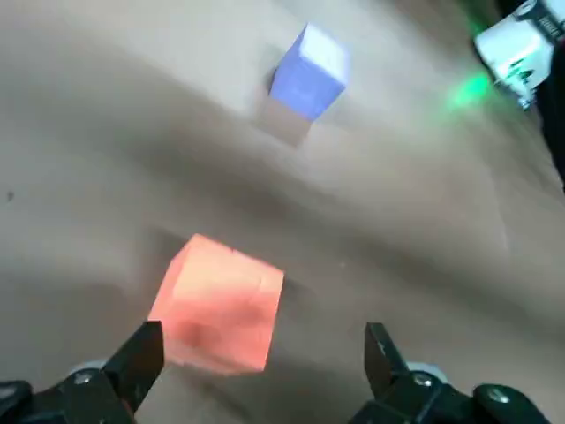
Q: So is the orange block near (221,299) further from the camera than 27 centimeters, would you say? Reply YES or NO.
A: NO
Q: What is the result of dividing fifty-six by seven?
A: Fifty-six divided by seven is eight.
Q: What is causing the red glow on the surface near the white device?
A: The glow is green, not red.
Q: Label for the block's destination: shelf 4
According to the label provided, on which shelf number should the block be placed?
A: The block should be placed on shelf 4.
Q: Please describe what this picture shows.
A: Two coloured blocks lie on a greyish-beige surface beneath a dark gripper, and a white and black device stands near a green glow in the upper right corner.
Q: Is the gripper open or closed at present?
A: It is open.
